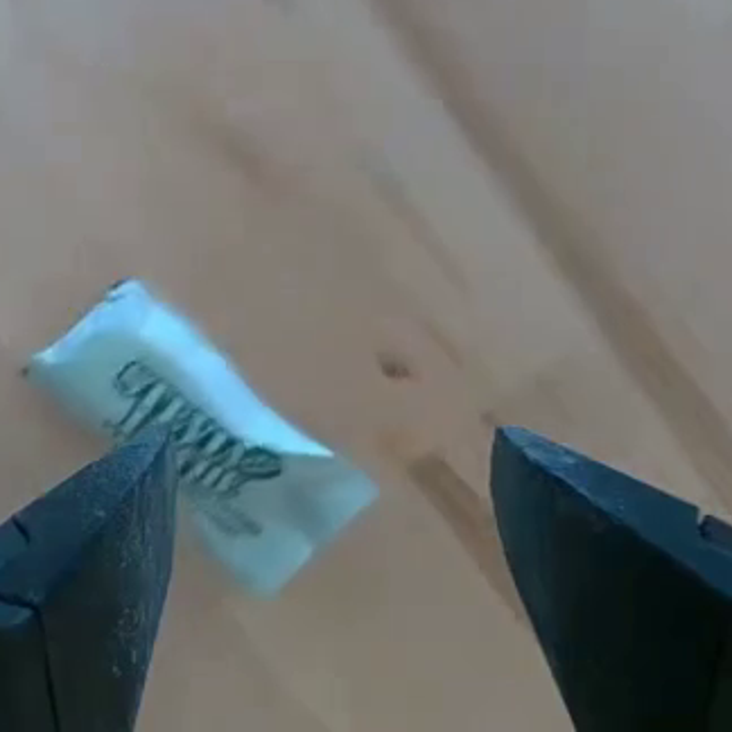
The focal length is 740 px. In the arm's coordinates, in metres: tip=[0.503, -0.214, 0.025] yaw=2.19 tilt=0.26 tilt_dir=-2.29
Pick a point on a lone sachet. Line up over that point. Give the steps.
Lone sachet: pixel (215, 450)
Spot straight below the gripper: (340, 414)
Error right in the picture ≈ -0.023 m
Error up in the picture ≈ -0.006 m
Picture right, in the arm's axes = (cos(yaw), sin(yaw)) = (cos(2.19), sin(2.19)) = (-0.580, 0.814)
Picture up, in the arm's axes = (-sin(yaw), cos(yaw)) = (-0.814, -0.580)
Move = error right × picture right + error up × picture up = -0.023 × (-0.580, 0.814) + (-0.006) × (-0.814, -0.580) = (0.018, -0.015) m
Goal = tip + move = (0.503, -0.214) + (0.018, -0.015) = (0.521, -0.229) m
Length of the move = √(0.018² + (-0.015)²) = 0.023 m
Already lined up (within 0.02 m)? 0.023 ≥ 0.02, so no
